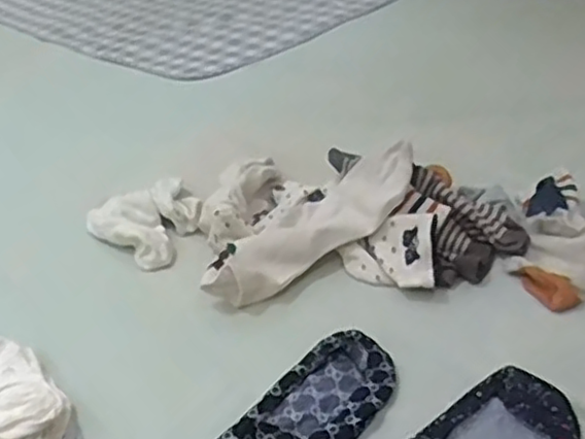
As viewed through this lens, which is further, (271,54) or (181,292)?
(271,54)

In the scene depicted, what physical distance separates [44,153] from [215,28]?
18.80 inches

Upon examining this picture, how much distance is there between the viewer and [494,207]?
686 mm

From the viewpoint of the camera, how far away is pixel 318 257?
0.650 metres

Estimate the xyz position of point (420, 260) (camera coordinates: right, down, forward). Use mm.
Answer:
(115, 37, 631)

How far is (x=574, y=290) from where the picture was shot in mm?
592

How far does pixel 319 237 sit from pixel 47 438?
0.973ft

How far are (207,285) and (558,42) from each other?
970 mm

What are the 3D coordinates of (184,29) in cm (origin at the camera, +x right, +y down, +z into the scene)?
(-20.1, -35.5, 128.9)

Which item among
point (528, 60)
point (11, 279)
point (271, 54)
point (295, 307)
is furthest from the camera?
point (528, 60)

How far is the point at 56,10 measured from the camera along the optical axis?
1454mm

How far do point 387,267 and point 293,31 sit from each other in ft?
2.165

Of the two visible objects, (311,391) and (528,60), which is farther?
(528,60)

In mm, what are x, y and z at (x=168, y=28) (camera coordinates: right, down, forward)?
(-234, -361, 1301)

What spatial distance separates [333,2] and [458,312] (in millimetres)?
850

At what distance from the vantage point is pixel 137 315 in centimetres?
63.8

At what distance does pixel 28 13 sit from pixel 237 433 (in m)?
1.253

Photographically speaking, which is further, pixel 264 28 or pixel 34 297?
pixel 264 28

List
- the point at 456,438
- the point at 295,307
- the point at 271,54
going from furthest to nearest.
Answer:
the point at 271,54 > the point at 295,307 > the point at 456,438

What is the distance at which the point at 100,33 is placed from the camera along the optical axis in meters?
1.311

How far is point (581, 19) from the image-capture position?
124.9 centimetres

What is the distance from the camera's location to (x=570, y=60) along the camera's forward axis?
1.319 m

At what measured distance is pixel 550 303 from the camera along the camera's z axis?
0.591 meters
